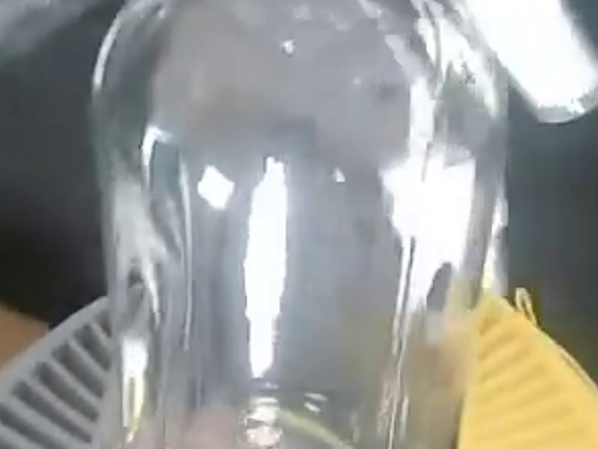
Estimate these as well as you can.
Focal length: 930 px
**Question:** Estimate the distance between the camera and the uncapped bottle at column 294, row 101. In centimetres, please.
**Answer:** approx. 11.4 cm

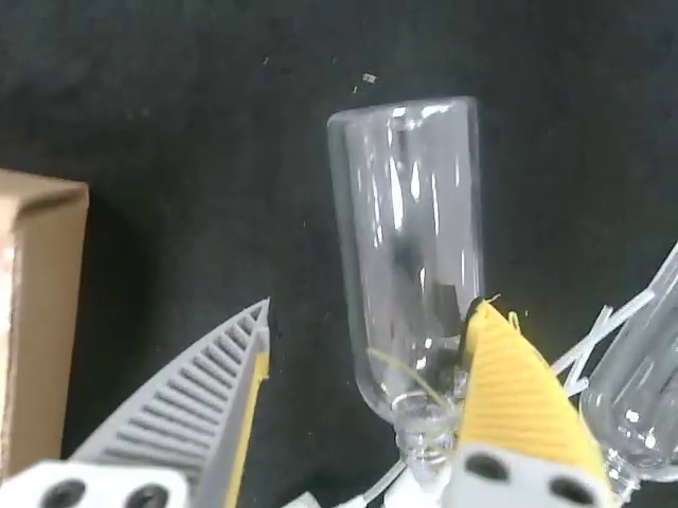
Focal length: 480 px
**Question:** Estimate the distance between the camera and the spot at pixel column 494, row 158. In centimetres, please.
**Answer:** approx. 16.6 cm

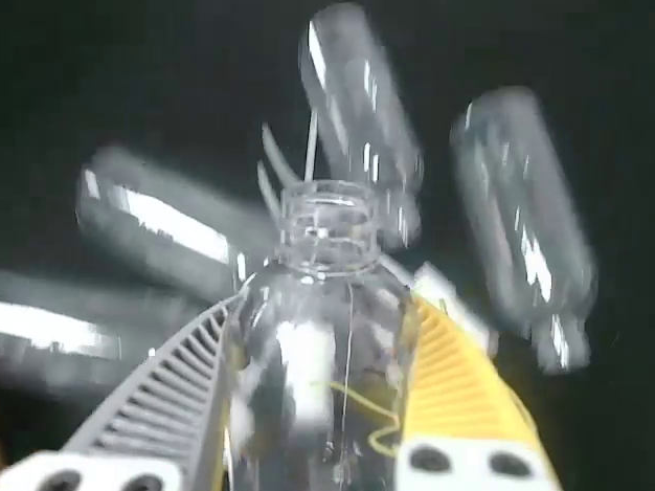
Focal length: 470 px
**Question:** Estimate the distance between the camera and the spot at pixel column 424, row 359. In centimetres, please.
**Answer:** approx. 10.7 cm

